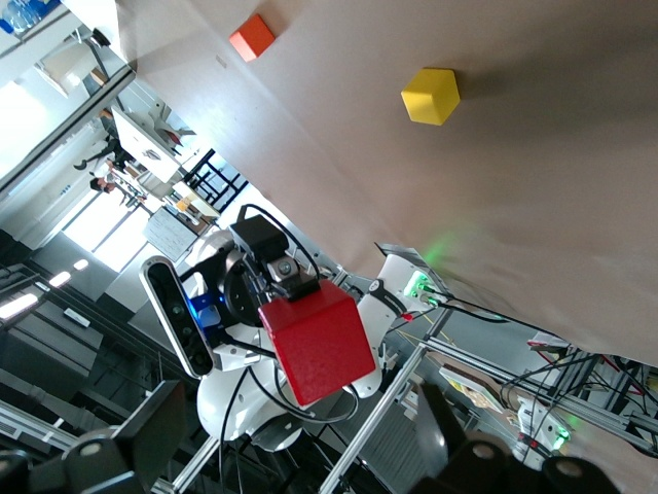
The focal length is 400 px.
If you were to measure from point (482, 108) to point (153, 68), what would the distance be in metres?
1.163

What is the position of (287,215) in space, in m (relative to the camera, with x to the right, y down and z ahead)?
(-0.190, -0.142, 1.714)

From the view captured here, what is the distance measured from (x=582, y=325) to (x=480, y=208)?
0.353 m

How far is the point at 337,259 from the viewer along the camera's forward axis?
1771 mm

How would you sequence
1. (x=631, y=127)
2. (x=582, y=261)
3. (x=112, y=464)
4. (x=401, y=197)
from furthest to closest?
(x=401, y=197), (x=582, y=261), (x=631, y=127), (x=112, y=464)

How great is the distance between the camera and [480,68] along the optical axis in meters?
0.468

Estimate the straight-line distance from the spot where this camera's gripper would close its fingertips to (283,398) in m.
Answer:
0.572

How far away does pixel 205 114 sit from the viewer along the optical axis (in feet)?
4.355

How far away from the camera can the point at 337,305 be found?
0.828 ft

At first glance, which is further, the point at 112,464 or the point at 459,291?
the point at 459,291

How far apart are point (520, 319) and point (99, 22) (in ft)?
5.054

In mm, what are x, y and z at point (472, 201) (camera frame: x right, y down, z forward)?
(249, -84, 703)

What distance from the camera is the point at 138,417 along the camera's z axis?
12.3cm

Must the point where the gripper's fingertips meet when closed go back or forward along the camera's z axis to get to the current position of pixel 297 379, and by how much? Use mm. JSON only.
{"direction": "forward", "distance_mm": 90}

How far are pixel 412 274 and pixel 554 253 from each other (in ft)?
1.583

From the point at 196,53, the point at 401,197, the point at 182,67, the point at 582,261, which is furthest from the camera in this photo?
the point at 182,67

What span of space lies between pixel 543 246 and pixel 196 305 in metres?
0.572

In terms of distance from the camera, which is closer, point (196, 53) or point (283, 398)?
point (283, 398)

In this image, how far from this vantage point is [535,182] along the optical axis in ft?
1.840

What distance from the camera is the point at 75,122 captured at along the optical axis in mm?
1329

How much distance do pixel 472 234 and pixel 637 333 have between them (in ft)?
1.088

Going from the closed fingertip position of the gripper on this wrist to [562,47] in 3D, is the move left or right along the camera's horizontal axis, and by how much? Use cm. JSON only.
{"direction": "right", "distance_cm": 23.7}

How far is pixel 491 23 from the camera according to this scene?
41.3 cm

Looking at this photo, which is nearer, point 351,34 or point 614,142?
point 614,142

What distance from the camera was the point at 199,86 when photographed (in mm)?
1137

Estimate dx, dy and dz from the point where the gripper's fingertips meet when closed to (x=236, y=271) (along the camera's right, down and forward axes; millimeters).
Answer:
(-75, -39, 195)

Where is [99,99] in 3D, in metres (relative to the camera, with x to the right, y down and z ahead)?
(-0.796, -0.511, 1.350)
